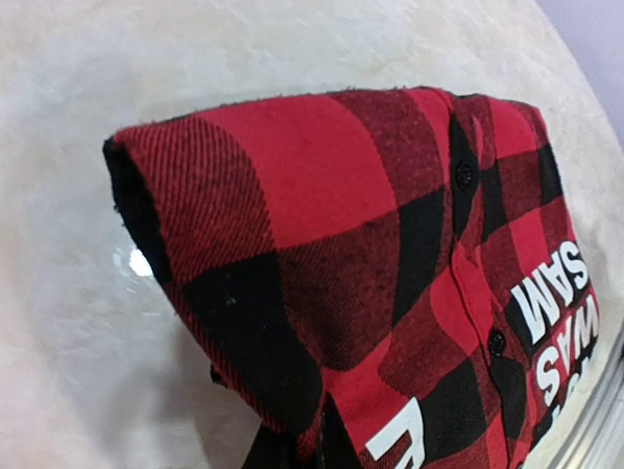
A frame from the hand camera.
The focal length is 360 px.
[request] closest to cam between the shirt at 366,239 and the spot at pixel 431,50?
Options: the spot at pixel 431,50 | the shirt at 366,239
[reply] the shirt at 366,239
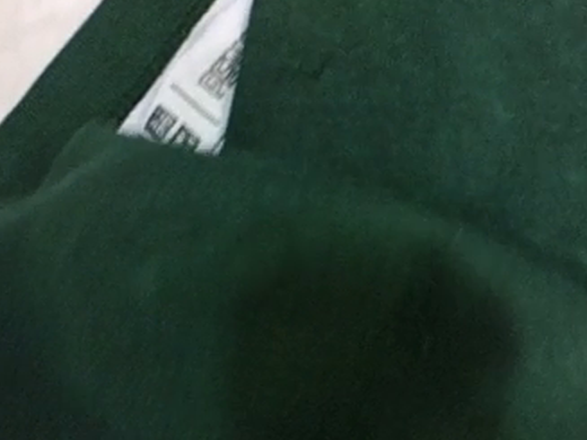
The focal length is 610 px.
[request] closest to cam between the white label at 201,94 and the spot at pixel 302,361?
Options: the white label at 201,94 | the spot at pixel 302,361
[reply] the spot at pixel 302,361
